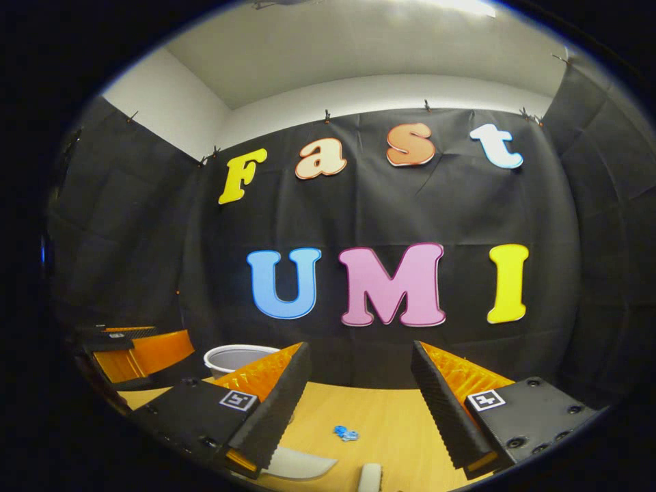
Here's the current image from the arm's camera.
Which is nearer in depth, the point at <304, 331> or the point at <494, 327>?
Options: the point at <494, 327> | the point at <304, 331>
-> the point at <494, 327>
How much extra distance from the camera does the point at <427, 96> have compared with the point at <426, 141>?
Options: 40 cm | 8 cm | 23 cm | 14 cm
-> 40 cm
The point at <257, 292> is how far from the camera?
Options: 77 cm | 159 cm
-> 77 cm
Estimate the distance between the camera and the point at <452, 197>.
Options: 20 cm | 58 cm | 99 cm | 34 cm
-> 58 cm
